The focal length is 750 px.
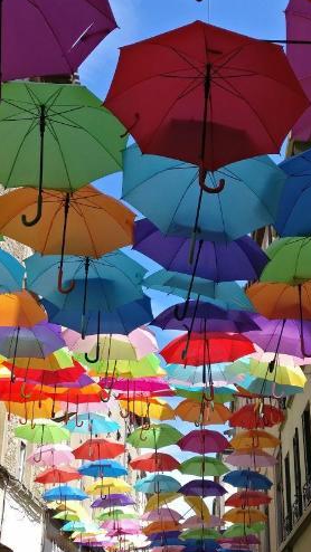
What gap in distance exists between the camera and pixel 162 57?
5.79m

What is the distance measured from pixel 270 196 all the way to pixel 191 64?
2129 millimetres

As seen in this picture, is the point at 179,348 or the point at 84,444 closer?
the point at 179,348

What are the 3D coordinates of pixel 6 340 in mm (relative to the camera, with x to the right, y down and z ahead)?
(-2222, 963, 11144)

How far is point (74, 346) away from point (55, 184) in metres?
4.72

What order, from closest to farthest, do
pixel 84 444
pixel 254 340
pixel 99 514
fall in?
pixel 254 340 → pixel 84 444 → pixel 99 514

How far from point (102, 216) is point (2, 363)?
5195 millimetres

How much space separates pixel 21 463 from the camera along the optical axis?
2220cm

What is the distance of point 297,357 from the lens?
475 inches

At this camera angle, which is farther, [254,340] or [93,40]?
[254,340]

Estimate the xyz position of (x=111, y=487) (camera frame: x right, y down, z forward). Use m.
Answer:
(-1.36, 6.51, 22.56)

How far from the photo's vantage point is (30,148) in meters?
7.29

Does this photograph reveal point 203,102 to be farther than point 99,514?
No

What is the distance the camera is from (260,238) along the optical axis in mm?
26546

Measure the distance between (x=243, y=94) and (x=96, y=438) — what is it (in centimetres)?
1456

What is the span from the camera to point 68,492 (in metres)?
21.2

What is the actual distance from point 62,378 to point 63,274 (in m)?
3.51

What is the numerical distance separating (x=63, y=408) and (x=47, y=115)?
967 centimetres

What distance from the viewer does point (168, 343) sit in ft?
38.6

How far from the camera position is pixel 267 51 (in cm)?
580

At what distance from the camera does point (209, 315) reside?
9.95 meters

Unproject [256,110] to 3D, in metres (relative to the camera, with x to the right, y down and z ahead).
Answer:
(0.82, -1.34, 6.14)

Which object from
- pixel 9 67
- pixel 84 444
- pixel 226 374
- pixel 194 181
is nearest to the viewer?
pixel 9 67
